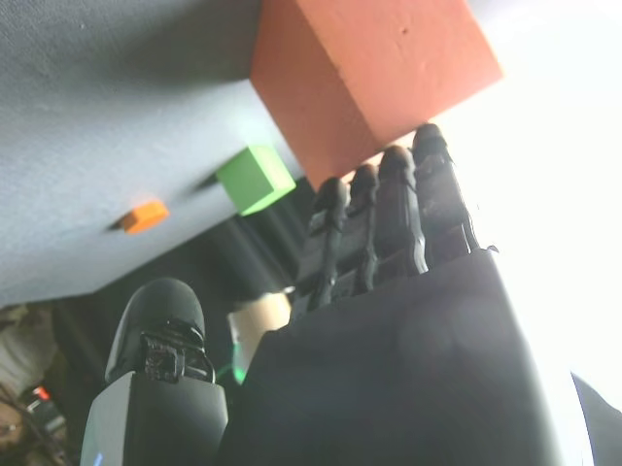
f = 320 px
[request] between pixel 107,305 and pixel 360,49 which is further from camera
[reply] Pixel 107,305.
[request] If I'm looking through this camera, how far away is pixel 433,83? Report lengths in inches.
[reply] Around 6.6 inches.
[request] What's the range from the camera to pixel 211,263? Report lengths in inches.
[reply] Around 31.1 inches.
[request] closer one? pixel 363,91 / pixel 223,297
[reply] Pixel 363,91.
